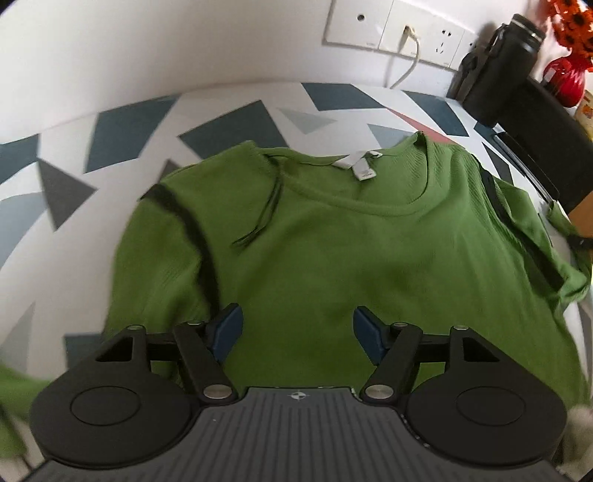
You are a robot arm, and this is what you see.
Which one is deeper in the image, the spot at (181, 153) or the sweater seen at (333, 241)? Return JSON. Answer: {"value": "spot at (181, 153)"}
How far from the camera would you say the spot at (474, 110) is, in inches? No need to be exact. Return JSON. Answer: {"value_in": 16}
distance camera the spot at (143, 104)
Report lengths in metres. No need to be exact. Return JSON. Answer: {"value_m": 0.27}
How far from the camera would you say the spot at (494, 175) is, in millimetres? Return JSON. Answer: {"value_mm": 314}
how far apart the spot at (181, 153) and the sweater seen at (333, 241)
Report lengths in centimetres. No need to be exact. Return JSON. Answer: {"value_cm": 16}
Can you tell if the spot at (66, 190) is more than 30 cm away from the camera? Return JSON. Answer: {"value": false}
